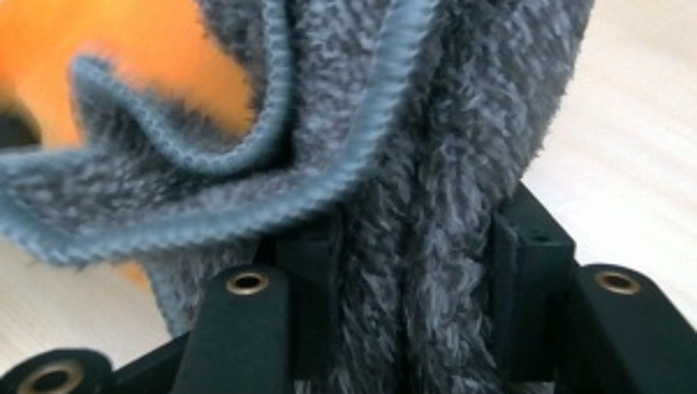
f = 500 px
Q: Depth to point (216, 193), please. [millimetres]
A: about 87 mm
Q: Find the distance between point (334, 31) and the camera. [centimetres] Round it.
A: about 8 cm
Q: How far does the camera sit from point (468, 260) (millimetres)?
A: about 83 mm
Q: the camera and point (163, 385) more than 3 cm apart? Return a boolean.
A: true
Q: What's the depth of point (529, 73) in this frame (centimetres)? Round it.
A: about 8 cm
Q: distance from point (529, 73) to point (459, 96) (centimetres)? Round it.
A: about 1 cm
